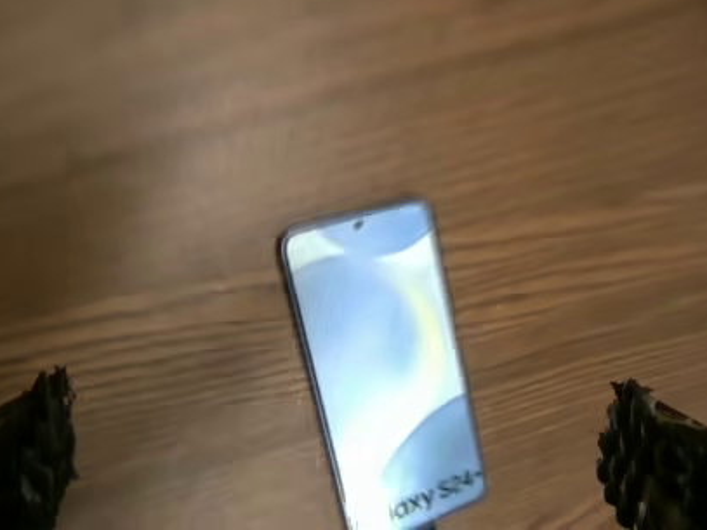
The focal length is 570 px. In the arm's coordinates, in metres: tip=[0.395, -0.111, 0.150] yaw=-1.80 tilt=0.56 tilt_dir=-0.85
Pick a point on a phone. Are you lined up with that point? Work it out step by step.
Phone: pixel (362, 258)
Spot straight below the gripper: (216, 290)
Error right in the picture ~ 0.065 m
Error up in the picture ~ 0.014 m
Picture right, in the arm's axes = (cos(yaw), sin(yaw)) = (cos(-1.80), sin(-1.80)) = (-0.227, -0.974)
Picture up, in the arm's axes = (-sin(yaw), cos(yaw)) = (0.974, -0.227)
Move = error right * picture right + error up * picture up = 0.065 * (-0.227, -0.974) + 0.014 * (0.974, -0.227) = (-0.001, -0.066) m
New position = tip + move = (0.395, -0.111) + (-0.001, -0.066) = (0.394, -0.177) m
Length of the move = sqrt((-0.001)**2 + (-0.066)**2) = 0.066 m
Lined up (within 0.02 m)? 0.066 >= 0.02, so no
